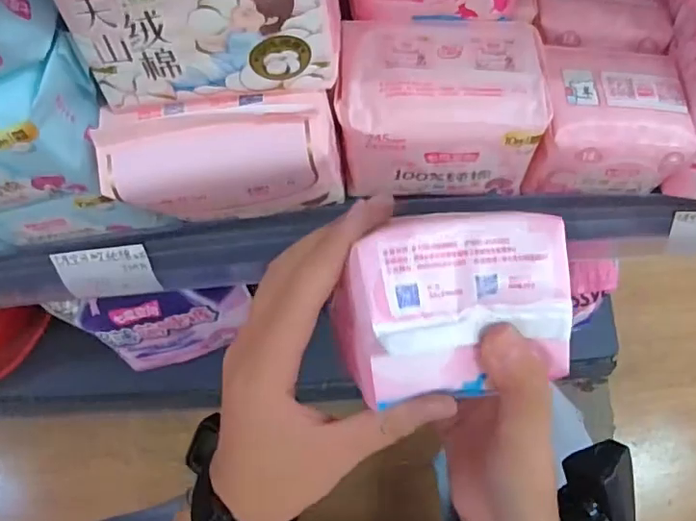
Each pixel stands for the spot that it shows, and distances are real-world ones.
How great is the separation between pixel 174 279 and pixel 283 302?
0.174m

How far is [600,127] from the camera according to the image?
0.869 ft

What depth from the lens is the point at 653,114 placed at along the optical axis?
10.51 inches

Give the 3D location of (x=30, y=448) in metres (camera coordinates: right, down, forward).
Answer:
(-0.539, 0.303, 0.855)

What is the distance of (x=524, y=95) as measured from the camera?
0.263m

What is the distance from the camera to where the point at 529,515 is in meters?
0.238

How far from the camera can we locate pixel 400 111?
266 mm

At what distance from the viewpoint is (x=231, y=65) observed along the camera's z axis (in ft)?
0.689

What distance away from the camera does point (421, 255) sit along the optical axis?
20.9cm

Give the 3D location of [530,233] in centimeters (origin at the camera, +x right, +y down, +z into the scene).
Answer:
(6.8, -1.1, 21.6)

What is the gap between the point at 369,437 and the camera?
0.217 m

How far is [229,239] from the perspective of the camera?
33.3 cm

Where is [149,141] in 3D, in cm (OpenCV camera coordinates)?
(-8.0, -5.0, 22.8)
